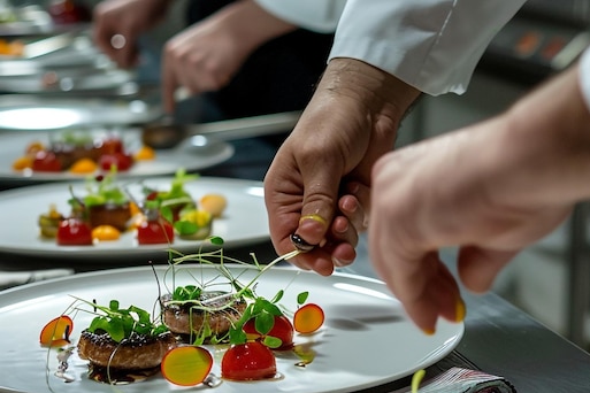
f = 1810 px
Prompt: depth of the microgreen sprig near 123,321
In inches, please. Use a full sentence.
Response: The depth of the microgreen sprig near 123,321 is 38.0 inches.

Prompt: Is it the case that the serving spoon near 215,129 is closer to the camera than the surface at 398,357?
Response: no

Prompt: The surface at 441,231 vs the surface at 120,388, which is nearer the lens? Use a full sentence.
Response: Of the surface at 120,388 and the surface at 441,231, the one nearer the lens is the surface at 441,231.

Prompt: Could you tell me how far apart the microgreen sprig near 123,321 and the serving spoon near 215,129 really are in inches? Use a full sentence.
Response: A straight line from the microgreen sprig near 123,321 to the serving spoon near 215,129 would be 29.6 inches long.

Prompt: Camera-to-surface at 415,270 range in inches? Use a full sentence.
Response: The distance from the camera to the surface at 415,270 is 31.3 inches.

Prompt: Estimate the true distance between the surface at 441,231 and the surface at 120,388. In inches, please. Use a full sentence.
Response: Measured point to point, the surface at 441,231 and the surface at 120,388 are 9.8 inches apart.

